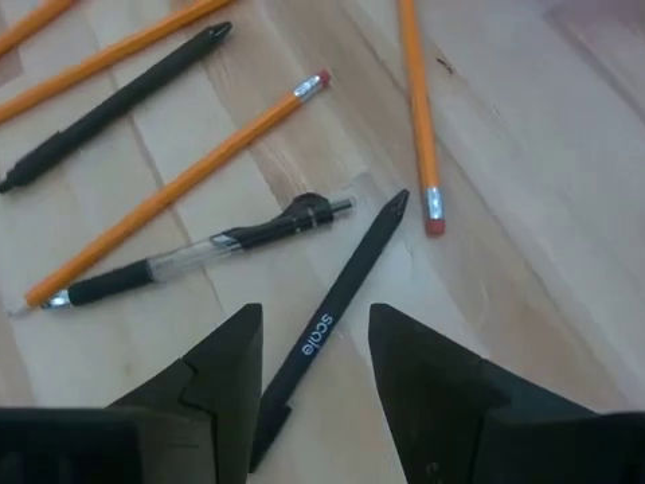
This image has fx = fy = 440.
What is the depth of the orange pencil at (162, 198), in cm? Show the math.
True span ~ 18.7 cm
Edges: (11, 315), (327, 73)
Apparent span = sqrt((327 - 11)**2 + (315 - 73)**2) = 398 px
Depth = focal length * true span / apparent span = 440 * 18.7 / 398 = 20.7 cm
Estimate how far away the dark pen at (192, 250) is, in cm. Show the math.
True span ~ 14.0 cm
Edges: (48, 300), (344, 199)
Apparent span = sqrt((344 - 48)**2 + (300 - 199)**2) = 313 px
Depth = focal length * true span / apparent span = 440 * 14.0 / 313 = 19.7 cm
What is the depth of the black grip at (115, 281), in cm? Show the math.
True span ~ 3.8 cm
Edges: (68, 298), (148, 270)
Apparent span = sqrt((148 - 68)**2 + (298 - 270)**2) = 85 px
Depth = focal length * true span / apparent span = 440 * 3.8 / 85 = 19.7 cm
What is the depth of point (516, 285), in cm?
17.6
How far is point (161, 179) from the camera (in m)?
0.210
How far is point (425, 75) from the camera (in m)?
0.206
